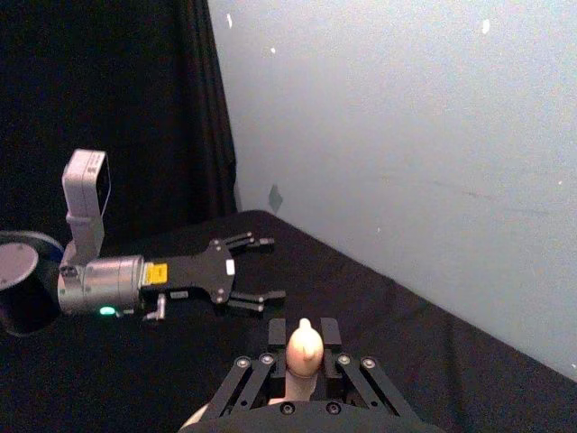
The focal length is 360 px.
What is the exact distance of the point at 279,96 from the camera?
0.73 meters

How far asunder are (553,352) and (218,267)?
386 mm

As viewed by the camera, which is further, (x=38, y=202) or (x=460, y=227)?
(x=38, y=202)

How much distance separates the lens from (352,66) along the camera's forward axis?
0.54 metres

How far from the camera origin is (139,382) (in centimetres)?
41.1

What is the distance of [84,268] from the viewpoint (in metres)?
0.34

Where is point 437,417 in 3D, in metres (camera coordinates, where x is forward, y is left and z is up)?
(0.347, -0.149, -0.198)

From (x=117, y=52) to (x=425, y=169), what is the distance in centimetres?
74.0

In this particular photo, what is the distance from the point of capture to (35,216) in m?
0.81

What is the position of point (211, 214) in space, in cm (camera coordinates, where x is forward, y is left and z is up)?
(100.7, 21.2, 0.7)

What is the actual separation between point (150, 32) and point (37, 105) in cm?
30.2

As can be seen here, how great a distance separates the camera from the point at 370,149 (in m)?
0.55

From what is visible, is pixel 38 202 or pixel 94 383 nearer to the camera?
pixel 94 383

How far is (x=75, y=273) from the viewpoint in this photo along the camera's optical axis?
13.15 inches

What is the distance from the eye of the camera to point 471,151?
1.366 ft

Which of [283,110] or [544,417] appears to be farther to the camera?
[283,110]

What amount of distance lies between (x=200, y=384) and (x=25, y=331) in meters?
0.19

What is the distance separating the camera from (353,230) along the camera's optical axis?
63.7 centimetres

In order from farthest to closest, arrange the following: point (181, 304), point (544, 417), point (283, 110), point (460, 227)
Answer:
point (283, 110) → point (181, 304) → point (460, 227) → point (544, 417)

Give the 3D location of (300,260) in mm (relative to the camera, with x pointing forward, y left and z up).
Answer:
(660, -26, -81)

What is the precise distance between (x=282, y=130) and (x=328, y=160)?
155mm

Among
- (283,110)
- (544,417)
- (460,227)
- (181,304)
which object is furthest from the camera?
(283,110)

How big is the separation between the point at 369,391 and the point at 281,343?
0.04 m
